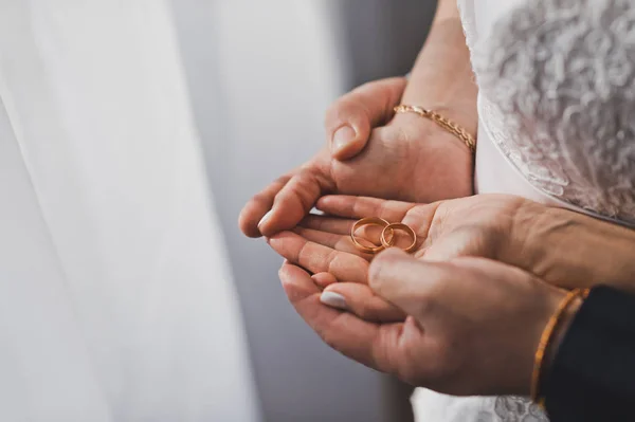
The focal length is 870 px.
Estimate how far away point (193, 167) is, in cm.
62.2
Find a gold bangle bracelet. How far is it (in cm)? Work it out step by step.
Position in the image: (548, 340)
Opposite edges: (531, 399), (572, 290)
Size in the image = √((572 − 531)² + (399 − 290)²) = 116 px
Real size ≈ 5.3 cm
Distance = focal length × real size ÷ size in the image = 870 × 5.3 ÷ 116 = 39.8 cm
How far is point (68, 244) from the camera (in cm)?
53.0
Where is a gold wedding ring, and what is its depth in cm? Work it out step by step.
Position in the image: (364, 223)
Opposite edges: (365, 252), (373, 217)
Size in the image = √((373 − 365)² + (252 − 217)²) = 36 px
Real size ≈ 2.3 cm
Distance = focal length × real size ÷ size in the image = 870 × 2.3 ÷ 36 = 55.6 cm
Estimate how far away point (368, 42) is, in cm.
71.8
